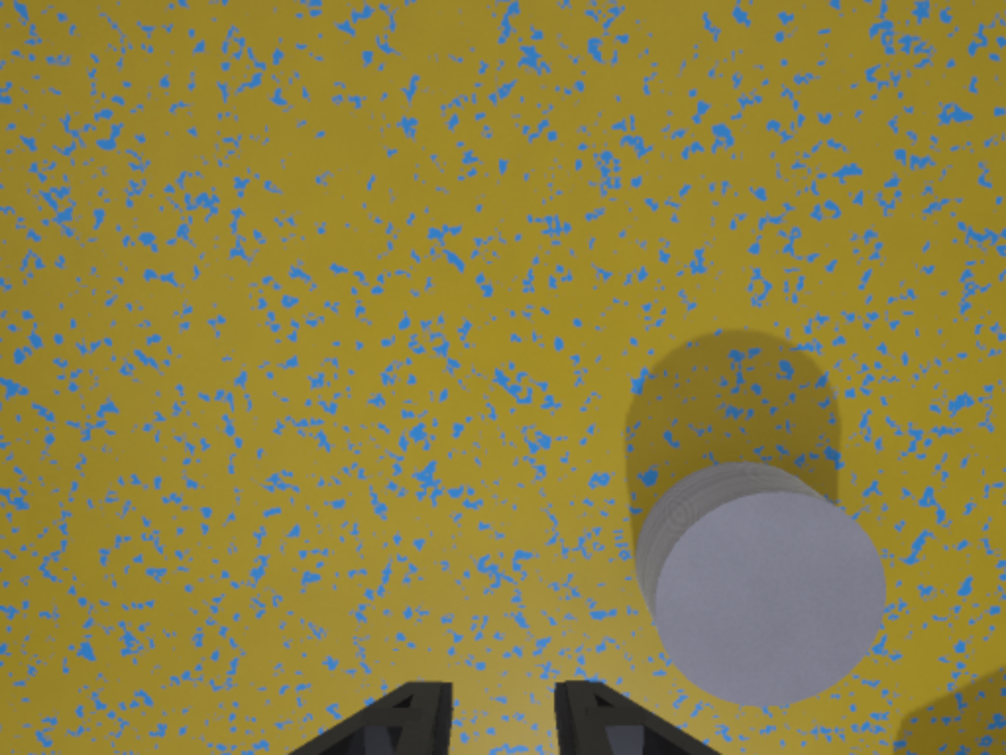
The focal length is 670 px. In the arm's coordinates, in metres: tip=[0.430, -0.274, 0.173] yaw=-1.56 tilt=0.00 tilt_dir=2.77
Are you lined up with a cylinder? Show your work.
Cylinder: pixel (759, 584)
Spot straight below the gripper: (503, 502)
Offset right in the image ≈ 0.057 m
Offset up in the image ≈ -0.011 m
Image right, in the arm's axes = (cos(yaw), sin(yaw)) = (cos(-1.56), sin(-1.56)) = (0.011, -1.000)
Image up, in the arm's axes = (-sin(yaw), cos(yaw)) = (1.000, 0.011)
Move = offset right * image right + offset up * image up = 0.057 * (0.011, -1.000) + (-0.011) * (1.000, 0.011) = (-0.010, -0.057) m
Goal = tip + move = (0.430, -0.274) + (-0.010, -0.057) = (0.420, -0.331) m
Length of the move = sqrt((-0.010)^2 + (-0.057)^2) = 0.058 m
Lined up (within 0.02 m)? 0.058 >= 0.02, so no
